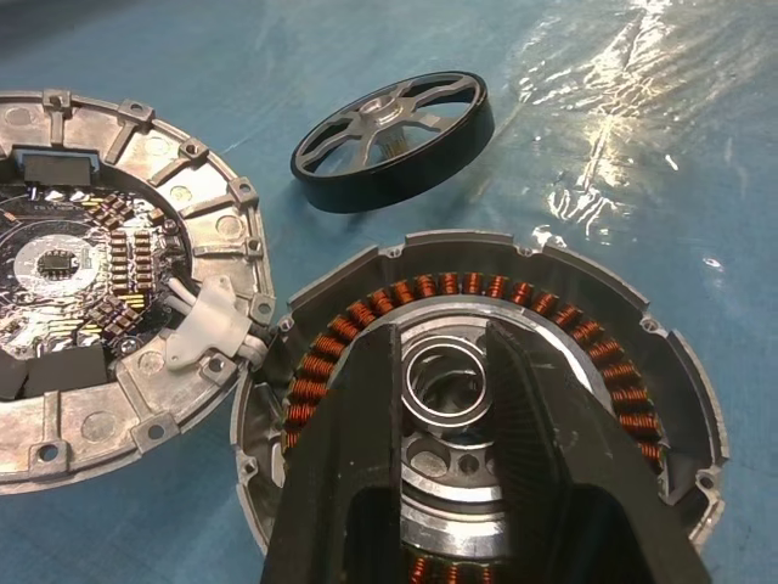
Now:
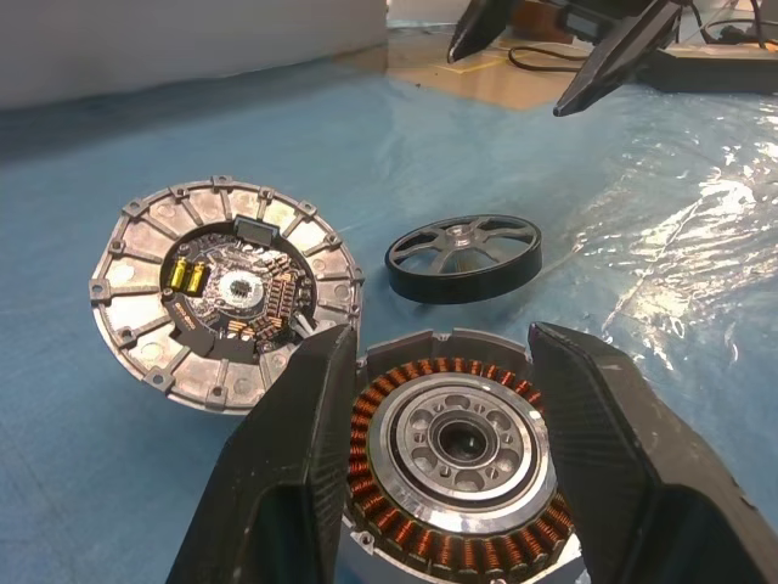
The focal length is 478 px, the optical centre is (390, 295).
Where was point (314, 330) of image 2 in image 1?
[197, 297]
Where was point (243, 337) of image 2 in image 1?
[83, 342]
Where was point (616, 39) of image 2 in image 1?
out of view
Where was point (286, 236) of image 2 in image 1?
[113, 163]
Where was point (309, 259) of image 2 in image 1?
[162, 189]
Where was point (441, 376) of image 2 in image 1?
[407, 310]
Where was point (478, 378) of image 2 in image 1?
[458, 299]
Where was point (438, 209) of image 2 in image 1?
[344, 92]
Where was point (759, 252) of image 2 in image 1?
[727, 51]
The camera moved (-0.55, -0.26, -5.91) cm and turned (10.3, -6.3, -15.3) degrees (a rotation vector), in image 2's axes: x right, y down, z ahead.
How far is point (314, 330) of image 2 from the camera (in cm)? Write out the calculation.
Same point in image 1: (197, 297)
Lens distortion: small
With the camera's turn undone = (197, 297) rotated by (-10.3, 6.3, 15.3) degrees = (249, 338)
Shift in x = 249 − 314 = -65 px
Pixels from centre = 249 − 390 = -141 px
Depth = (focal length × move right − pixels from centre × move ahead) ÷ shift = (478 × (-0.55) − (-141) × (-5.91)) ÷ (-65) = (-262.9 − 833.31) ÷ (-65) = -1096.21 ÷ (-65) = 16.9 cm
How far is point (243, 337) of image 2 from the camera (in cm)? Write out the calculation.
Same point in image 1: (83, 342)
Lens distortion: small
With the camera's turn undone = (83, 342) rotated by (-10.3, 6.3, 15.3) degrees = (135, 351)
Shift in x = 135 − 243 = -108 px
Pixels from centre = 135 − 390 = -255 px
Depth = (focal length × move right − pixels from centre × move ahead) ÷ shift = (478 × (-0.55) − (-255) × (-5.91)) ÷ (-108) = (-262.9 − 1507.05) ÷ (-108) = -1769.95 ÷ (-108) = 16.4 cm
